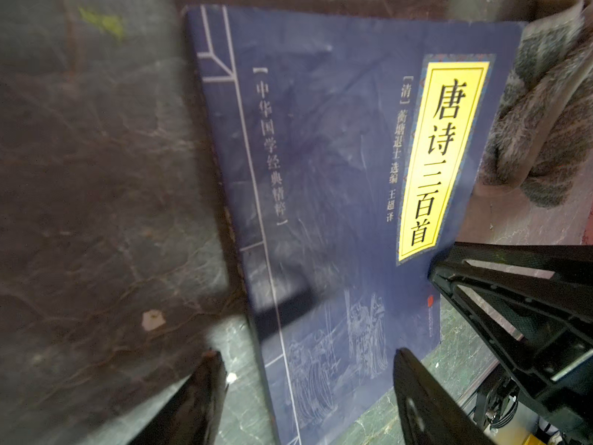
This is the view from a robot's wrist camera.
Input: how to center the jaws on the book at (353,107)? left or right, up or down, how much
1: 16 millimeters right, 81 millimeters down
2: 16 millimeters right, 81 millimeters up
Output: 2
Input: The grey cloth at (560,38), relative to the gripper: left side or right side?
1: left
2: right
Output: 2
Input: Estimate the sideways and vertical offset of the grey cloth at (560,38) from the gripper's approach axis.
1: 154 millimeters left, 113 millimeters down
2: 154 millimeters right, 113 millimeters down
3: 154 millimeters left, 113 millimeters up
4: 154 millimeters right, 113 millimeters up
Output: 4
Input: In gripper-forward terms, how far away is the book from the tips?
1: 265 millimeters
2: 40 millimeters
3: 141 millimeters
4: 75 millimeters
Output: 2
